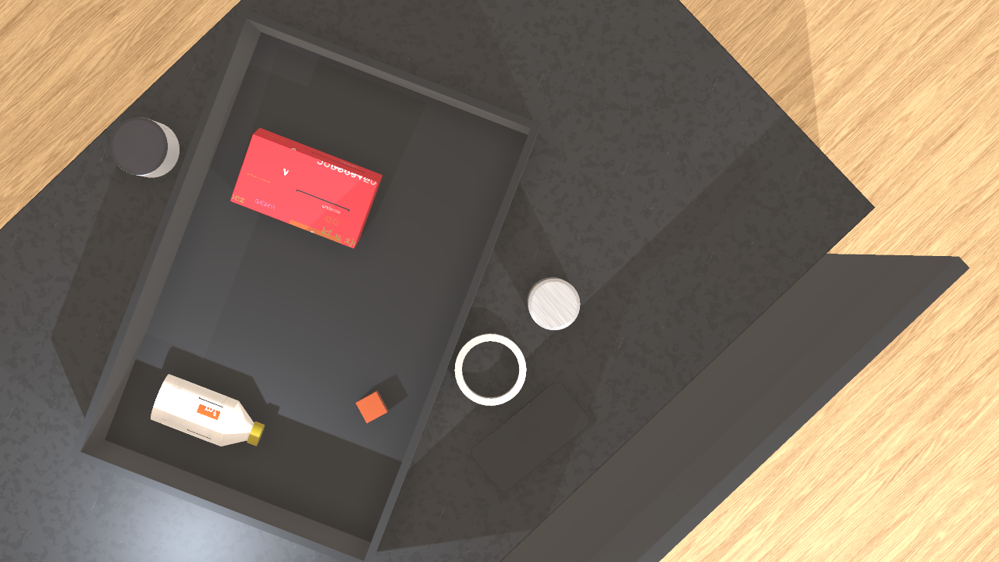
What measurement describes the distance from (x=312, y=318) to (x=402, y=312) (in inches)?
4.70

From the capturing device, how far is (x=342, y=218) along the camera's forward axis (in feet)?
9.245

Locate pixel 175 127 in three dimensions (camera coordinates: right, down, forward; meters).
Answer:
(-0.430, -0.204, 2.867)

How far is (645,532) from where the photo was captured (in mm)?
2834

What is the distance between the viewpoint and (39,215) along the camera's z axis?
286.8cm

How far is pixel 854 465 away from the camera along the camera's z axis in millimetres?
3824

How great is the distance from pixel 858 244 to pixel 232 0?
1.188m

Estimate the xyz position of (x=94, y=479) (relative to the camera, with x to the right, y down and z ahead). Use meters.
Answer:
(-0.540, 0.264, 2.874)

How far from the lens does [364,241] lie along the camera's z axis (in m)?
2.866

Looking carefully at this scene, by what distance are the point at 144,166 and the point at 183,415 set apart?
12.89 inches

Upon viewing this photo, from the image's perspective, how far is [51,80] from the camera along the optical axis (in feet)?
12.510

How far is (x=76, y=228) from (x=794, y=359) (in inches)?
39.98

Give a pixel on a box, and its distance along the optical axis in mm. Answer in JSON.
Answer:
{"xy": [306, 187], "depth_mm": 2811}

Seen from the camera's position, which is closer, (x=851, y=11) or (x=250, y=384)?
(x=250, y=384)

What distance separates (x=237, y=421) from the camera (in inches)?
110.81

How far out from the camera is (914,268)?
113.84 inches

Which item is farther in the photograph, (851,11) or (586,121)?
(851,11)

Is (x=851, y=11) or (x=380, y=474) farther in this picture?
(x=851, y=11)
